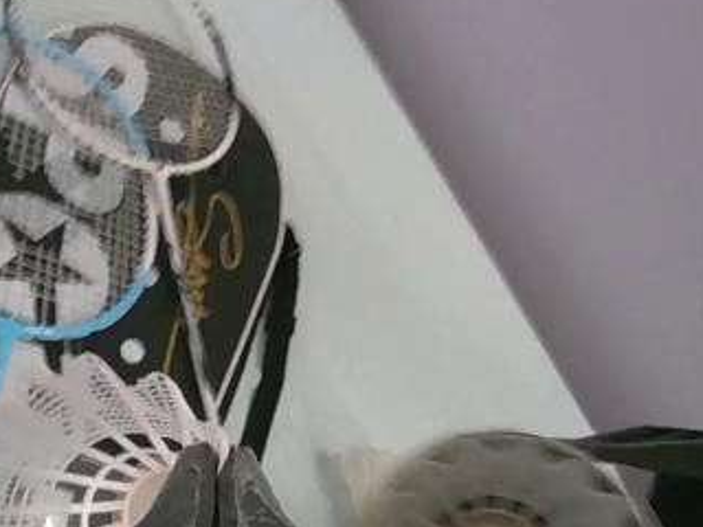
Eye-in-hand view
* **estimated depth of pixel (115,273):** 57.8 centimetres
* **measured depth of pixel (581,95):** 87.4 centimetres
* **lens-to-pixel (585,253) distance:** 90.6 centimetres
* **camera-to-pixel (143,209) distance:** 61.9 centimetres
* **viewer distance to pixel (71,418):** 50.1 centimetres
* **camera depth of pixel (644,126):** 84.6 centimetres
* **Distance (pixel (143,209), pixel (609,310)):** 50.4 centimetres
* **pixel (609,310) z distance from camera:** 90.3 centimetres
